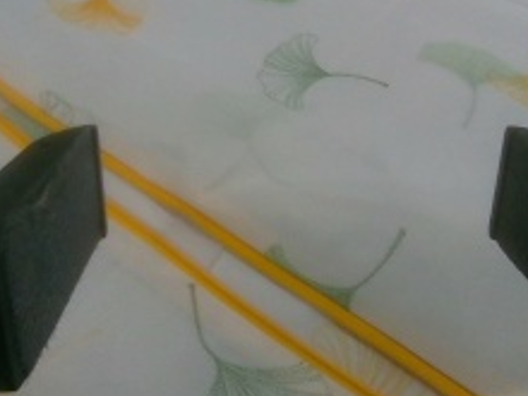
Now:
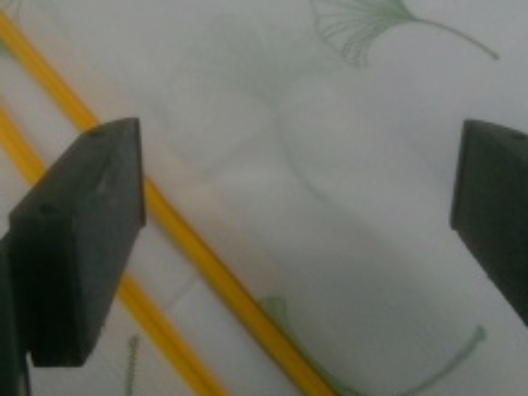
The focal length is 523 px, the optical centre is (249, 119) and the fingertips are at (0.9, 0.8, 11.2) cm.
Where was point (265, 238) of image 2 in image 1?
[259, 216]
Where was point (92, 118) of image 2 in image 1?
[133, 170]
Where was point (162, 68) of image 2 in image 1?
[171, 132]
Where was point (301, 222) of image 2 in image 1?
[280, 202]
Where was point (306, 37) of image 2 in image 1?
[259, 98]
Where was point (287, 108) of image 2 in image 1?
[256, 140]
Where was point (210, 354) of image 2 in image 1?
[241, 289]
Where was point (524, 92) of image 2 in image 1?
[410, 103]
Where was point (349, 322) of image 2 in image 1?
[322, 251]
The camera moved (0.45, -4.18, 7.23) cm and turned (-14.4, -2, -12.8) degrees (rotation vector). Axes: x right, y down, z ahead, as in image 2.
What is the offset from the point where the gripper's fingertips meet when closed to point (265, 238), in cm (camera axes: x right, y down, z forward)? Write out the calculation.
In image 1: (259, 216)
Lens distortion: small
Without the rotation = (259, 216) rotated by (14.4, 2, 12.8) degrees = (270, 86)
Shift in y = 86 - 238 = -152 px
Pixels from centre = 86 - 119 = -33 px
Depth = (focal length · move down - pixels from centre · move ahead) / shift = (523 · (-4.18) - (-33) · 7.23) / (-152) = (-2186.14 - (-238.59)) / (-152) = -1947.55 / (-152) = 12.8 cm
Right of the camera = (x - centre x) · depth / focal length = (265 - 249) · 12.8 / 523 = 0.4 cm
Down from the camera = (y - centre y) · depth / focal length = (238 - 119) · 12.8 / 523 = 2.9 cm
Offset = (right, down, depth) - fingertips = (0.4, 2.9, 12.8) - (0.9, 0.8, 11.2) = (-0.5, 2.1, 1.6) cm
Between the fingers? no
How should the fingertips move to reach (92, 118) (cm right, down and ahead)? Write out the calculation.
In image 1: (133, 170)
Lens distortion: small
Without the rotation = (133, 170) rotated by (14.4, 2, 12.8) degrees = (157, 14)
Shift in y = 14 - 118 = -104 px
Pixels from centre = 14 - 119 = -105 px
Depth = (focal length · move down - pixels from centre · move ahead) / shift = (523 · (-4.18) - (-105) · 7.23) / (-104) = (-2186.14 - (-759.15)) / (-104) = -1426.99 / (-104) = 13.7 cm
Right of the camera = (x - centre x) · depth / focal length = (92 - 249) · 13.7 / 523 = -4.1 cm
Down from the camera = (y - centre y) · depth / focal length = (118 - 119) · 13.7 / 523 = 0.0 cm
Offset = (right, down, depth) - fingertips = (-4.1, 0.0, 13.7) - (0.9, 0.8, 11.2) = (-5.0, -0.8, 2.5) cm
Between the fingers? no
